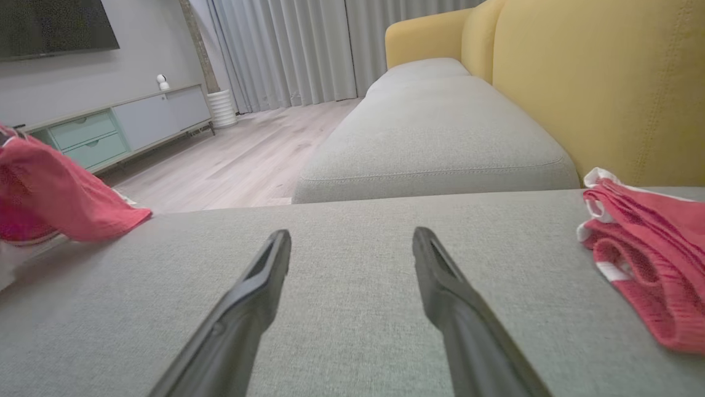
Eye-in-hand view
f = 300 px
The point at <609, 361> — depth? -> 16.7 centimeters.
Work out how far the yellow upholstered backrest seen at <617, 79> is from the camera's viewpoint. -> 46.2 centimeters.
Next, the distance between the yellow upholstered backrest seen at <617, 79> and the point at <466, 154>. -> 24.4 centimeters.
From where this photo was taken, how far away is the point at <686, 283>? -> 16.4 centimeters.
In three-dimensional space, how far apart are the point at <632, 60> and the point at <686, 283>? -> 41.9 centimeters.
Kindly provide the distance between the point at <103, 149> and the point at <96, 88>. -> 69.5 centimeters.
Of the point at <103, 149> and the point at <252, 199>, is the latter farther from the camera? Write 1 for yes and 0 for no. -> 0
